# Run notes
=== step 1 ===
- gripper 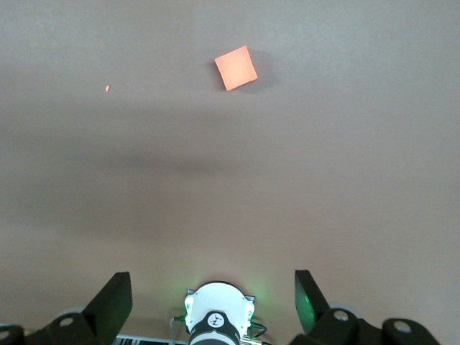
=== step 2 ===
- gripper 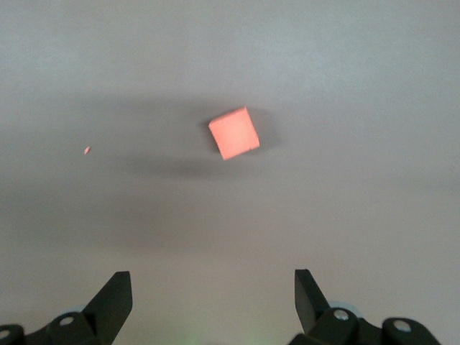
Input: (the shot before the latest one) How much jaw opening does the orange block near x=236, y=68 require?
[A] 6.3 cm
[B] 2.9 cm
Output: A
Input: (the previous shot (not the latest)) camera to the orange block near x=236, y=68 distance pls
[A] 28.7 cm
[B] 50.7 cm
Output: B
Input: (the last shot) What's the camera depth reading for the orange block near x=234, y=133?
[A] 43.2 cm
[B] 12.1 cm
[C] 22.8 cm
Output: A
